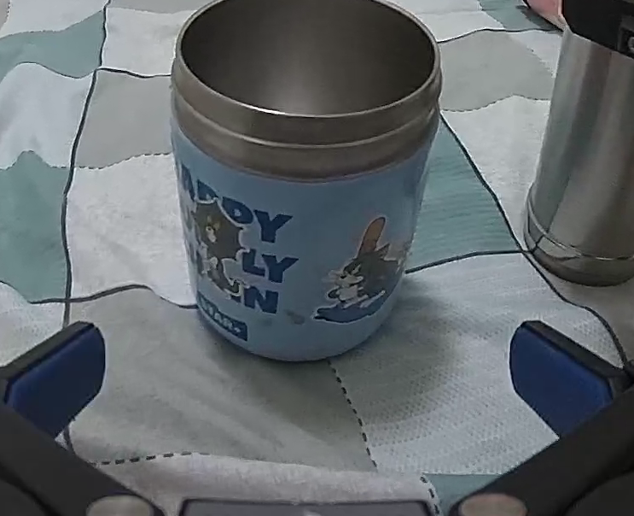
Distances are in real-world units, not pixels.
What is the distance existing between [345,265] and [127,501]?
130 millimetres

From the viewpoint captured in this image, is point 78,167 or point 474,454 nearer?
point 474,454

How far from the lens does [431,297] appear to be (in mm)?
254

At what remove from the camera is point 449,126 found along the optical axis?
13.25 inches

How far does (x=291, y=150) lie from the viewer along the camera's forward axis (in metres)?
0.16

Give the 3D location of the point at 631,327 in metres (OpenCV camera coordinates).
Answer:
(0.126, 0.031, 0.234)

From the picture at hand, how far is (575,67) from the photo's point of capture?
21.5 centimetres

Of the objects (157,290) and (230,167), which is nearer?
(230,167)

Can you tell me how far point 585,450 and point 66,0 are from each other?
0.54 metres

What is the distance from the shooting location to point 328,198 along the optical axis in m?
0.17

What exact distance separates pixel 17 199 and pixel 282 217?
0.18 metres

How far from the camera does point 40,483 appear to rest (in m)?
0.07

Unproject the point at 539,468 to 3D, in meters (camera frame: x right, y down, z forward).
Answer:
(0.027, 0.027, 0.073)

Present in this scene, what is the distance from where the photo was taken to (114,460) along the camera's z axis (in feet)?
0.60

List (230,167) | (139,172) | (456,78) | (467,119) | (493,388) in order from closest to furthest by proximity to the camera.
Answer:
(230,167)
(493,388)
(139,172)
(467,119)
(456,78)

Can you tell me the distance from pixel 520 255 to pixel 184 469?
0.17 meters

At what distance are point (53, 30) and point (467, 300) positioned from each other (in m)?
0.39

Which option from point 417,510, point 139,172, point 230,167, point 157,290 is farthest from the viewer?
point 139,172

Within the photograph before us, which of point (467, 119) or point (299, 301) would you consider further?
point (467, 119)

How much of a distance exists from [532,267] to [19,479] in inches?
9.12

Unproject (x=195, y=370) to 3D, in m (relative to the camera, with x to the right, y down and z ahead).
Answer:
(-0.043, 0.040, 0.223)

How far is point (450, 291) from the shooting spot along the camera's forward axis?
0.26 m

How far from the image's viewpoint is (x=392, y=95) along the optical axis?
20.6 cm
